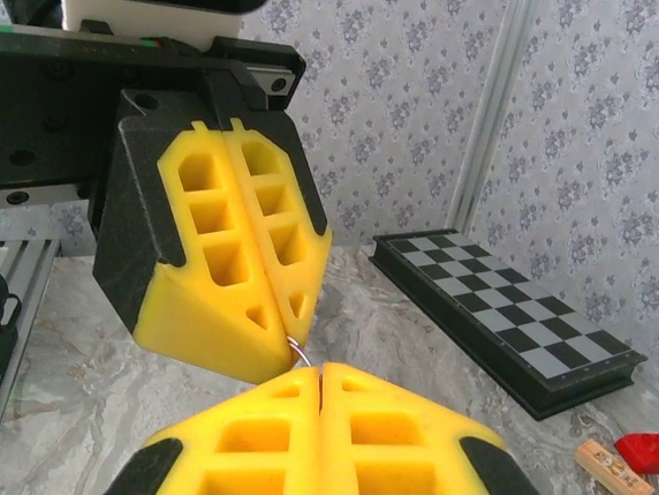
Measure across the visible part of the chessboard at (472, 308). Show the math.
Actual span ≈ 35.8 cm
Edges: (376, 243), (601, 395)
Span in the image = √((601 - 376)² + (395 - 243)²) = 272 px
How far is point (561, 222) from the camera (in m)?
0.713
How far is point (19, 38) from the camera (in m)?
0.103
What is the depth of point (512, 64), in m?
0.787
